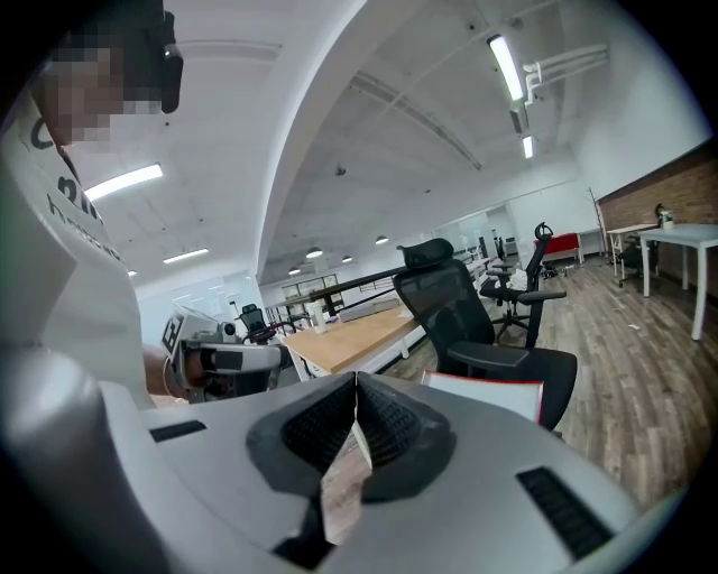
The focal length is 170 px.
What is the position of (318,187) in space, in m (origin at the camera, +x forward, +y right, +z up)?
(3.654, -0.942, 2.405)

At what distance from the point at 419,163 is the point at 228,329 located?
16.419 ft

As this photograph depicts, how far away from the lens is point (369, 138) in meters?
2.537

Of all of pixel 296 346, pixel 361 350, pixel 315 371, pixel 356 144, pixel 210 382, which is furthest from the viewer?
pixel 356 144

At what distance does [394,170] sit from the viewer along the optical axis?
376.7cm

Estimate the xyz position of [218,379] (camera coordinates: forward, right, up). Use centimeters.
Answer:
(17.1, -18.5, -12.1)

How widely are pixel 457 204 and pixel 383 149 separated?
12.341 feet

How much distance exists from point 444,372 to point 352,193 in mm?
4768

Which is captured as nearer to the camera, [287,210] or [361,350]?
[361,350]

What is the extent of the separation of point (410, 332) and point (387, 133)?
3.533 m

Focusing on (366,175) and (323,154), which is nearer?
(323,154)

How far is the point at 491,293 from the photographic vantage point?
1491mm

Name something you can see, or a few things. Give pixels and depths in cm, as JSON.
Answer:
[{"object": "lid", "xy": [494, 396], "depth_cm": 35.4}]

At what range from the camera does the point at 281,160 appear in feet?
3.824

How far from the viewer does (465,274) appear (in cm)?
92.1

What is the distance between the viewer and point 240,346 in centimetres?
15.5

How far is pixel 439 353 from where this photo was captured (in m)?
0.701

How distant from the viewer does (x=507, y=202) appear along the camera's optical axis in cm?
402.6
